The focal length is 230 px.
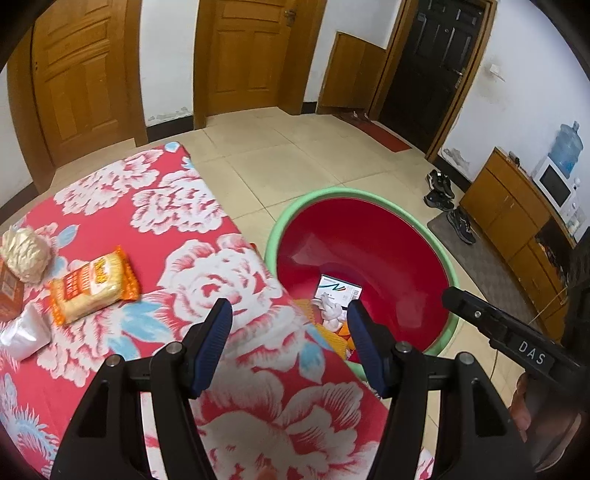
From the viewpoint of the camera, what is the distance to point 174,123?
1267 mm

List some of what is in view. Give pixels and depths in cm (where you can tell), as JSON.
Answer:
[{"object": "white medicine box", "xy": [339, 291], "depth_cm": 45.1}, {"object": "red floral cloth", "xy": [177, 206], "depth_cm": 21.1}, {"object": "crumpled paper ball", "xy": [24, 251]}, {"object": "white wrapper", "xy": [26, 334]}, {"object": "wooden cabinet", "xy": [516, 218]}, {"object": "orange snack packet", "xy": [92, 284]}]

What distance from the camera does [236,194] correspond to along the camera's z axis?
41.28 inches

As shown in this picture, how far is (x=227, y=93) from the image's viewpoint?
1510 mm

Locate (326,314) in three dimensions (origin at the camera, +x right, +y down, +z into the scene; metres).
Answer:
(0.065, 0.135, 0.423)

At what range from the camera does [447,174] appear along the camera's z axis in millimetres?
1734

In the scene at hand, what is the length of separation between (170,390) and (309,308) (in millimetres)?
399

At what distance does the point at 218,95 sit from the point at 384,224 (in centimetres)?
180.3

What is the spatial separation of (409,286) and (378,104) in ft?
8.256

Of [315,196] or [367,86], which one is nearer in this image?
[315,196]

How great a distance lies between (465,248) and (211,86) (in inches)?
83.83

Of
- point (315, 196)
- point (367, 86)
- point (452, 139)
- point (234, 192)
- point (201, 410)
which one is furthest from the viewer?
point (367, 86)

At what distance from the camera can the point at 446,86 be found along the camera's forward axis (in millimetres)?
1392

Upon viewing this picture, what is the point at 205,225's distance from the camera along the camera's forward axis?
0.661ft

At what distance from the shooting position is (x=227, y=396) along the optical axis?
118 millimetres

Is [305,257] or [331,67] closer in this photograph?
[305,257]

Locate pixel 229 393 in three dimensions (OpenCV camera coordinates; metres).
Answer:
(-0.041, 0.096, 0.120)

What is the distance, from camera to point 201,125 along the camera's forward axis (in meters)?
1.419
